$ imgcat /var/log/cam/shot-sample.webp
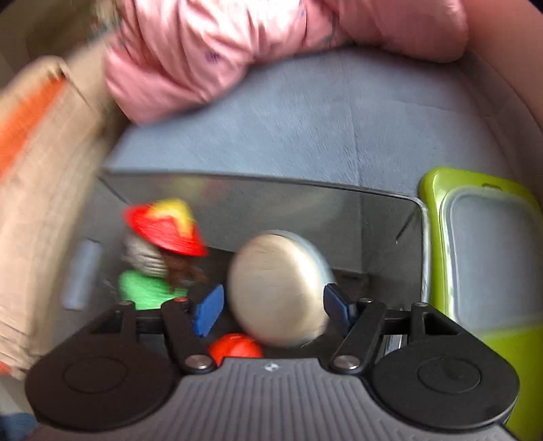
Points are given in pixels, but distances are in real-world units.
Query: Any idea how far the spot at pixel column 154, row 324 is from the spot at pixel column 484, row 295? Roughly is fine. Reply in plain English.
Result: It's about 0.28 meters.
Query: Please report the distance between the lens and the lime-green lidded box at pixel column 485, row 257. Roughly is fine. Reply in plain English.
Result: I'd estimate 0.20 meters.
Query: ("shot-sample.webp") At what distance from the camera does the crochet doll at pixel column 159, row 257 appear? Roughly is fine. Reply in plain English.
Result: The camera is 0.20 meters from the crochet doll at pixel column 159, row 257.
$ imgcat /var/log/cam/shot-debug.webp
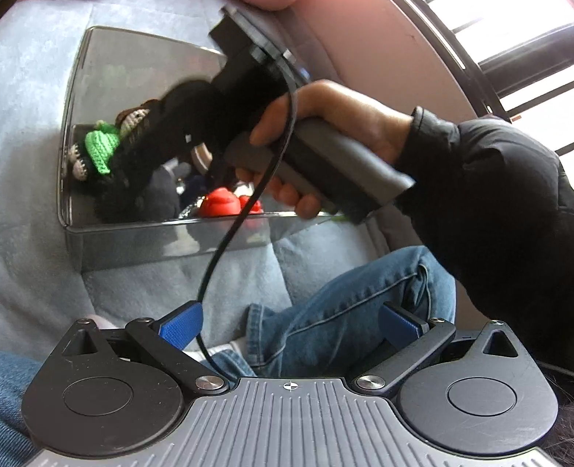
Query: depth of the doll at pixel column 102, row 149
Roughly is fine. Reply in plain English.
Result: Looks like 0.23 meters.
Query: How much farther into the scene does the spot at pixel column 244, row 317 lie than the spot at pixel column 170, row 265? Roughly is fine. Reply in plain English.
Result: It's 0.04 meters deeper.
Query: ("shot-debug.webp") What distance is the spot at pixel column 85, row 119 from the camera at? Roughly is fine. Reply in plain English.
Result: Around 0.25 meters.
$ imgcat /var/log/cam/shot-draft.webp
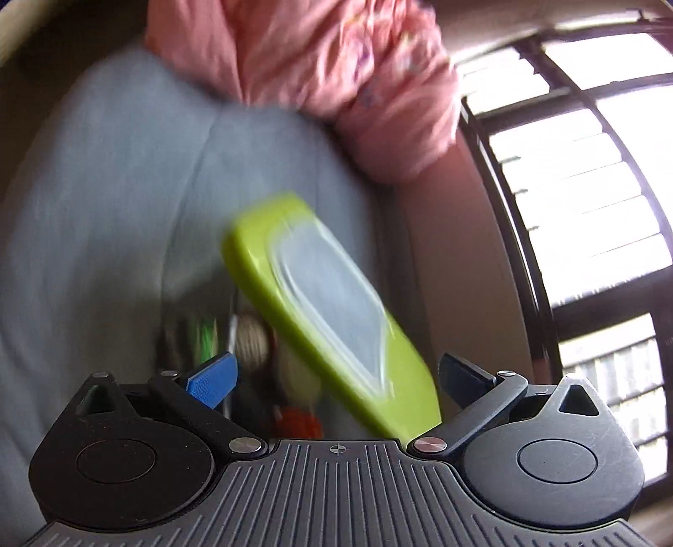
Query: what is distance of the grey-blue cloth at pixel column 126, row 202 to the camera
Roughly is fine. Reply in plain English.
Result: Looks like 0.28 meters.
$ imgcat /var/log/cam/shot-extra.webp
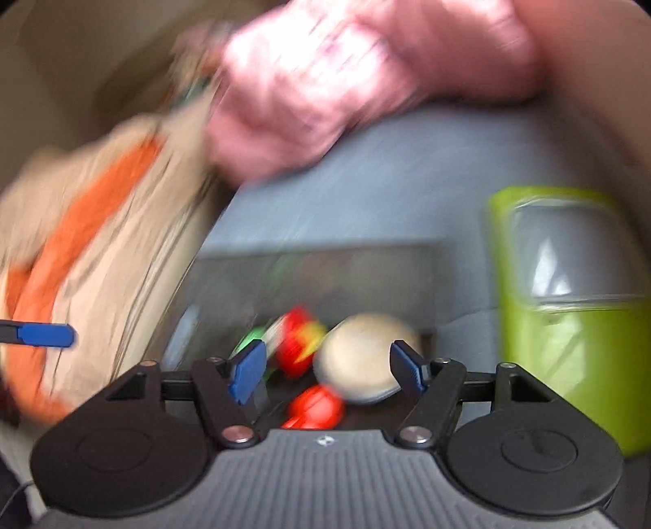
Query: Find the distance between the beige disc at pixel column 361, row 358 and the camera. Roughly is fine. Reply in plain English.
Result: 0.30 meters from the camera.
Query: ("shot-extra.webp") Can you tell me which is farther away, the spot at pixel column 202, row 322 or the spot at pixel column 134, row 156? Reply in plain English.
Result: Probably the spot at pixel column 134, row 156.
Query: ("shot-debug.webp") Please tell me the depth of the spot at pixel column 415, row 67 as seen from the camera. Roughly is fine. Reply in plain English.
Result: Around 0.52 meters.
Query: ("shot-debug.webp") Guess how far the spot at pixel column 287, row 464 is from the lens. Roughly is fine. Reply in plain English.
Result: I'd estimate 0.04 meters.
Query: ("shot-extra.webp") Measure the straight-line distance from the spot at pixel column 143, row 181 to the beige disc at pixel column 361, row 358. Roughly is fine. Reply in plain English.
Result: I'd say 0.81 meters.
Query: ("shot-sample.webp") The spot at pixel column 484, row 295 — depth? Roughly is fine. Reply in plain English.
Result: Close to 0.18 meters.
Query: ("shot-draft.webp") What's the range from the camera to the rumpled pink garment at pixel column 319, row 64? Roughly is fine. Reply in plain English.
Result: That's 0.42 meters.
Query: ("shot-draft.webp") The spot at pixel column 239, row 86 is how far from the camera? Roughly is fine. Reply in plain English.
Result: Close to 0.43 meters.
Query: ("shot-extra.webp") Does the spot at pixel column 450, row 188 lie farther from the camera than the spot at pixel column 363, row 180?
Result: Nope
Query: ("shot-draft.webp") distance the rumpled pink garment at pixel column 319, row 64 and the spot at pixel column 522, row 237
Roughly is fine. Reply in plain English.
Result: Roughly 0.65 meters.
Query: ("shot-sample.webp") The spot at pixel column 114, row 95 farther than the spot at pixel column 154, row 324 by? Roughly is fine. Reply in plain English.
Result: Close to 0.33 meters.
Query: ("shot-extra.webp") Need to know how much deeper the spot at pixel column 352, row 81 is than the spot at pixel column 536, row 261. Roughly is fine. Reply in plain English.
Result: It's 0.19 meters farther away.
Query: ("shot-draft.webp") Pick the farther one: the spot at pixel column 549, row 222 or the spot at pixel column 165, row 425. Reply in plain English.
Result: The spot at pixel column 549, row 222 is farther.
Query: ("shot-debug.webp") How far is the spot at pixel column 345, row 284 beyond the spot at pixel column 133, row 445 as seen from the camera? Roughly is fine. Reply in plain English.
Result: Roughly 0.30 meters.
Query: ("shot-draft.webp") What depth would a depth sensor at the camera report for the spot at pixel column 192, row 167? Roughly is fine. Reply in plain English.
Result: 0.38 meters from the camera.
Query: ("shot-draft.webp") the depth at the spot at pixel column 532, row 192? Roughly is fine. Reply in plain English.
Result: It's roughly 0.75 meters from the lens.
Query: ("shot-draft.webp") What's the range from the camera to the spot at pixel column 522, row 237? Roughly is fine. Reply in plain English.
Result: About 0.72 meters from the camera.
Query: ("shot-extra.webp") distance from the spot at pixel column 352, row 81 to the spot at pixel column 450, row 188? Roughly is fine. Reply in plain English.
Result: My estimate is 0.28 meters.
